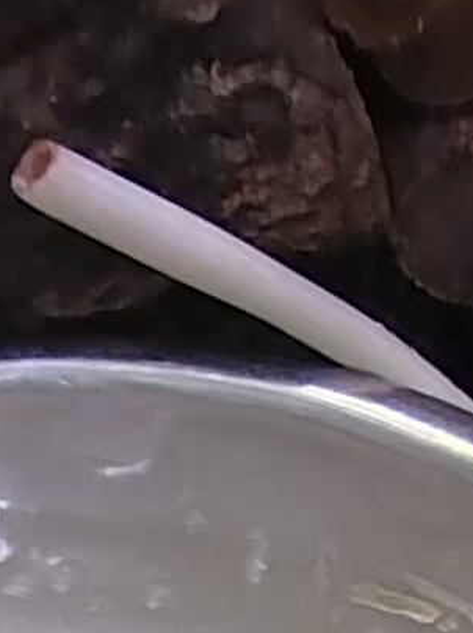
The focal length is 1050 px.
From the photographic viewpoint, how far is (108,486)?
526 millimetres

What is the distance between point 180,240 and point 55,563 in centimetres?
16.5

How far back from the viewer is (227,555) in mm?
522

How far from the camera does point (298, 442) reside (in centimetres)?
49.5

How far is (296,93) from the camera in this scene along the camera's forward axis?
0.43 m

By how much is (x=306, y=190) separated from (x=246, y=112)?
0.141ft

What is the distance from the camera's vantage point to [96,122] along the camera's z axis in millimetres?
435

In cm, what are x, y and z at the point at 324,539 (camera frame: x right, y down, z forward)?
(4.3, 10.9, 50.3)

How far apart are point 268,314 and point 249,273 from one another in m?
0.02

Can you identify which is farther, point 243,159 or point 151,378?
point 151,378

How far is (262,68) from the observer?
0.43m

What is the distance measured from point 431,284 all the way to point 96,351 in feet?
0.55

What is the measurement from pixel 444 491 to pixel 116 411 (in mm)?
162

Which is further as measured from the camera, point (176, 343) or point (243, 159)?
point (176, 343)

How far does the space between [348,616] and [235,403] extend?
0.11 metres

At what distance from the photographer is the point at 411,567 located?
482 millimetres

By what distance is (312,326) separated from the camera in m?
0.47

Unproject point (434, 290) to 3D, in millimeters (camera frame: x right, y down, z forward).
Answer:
(98, -12, 524)

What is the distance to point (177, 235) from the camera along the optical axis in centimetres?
43.6

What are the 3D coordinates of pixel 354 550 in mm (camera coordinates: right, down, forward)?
(57, 113, 496)
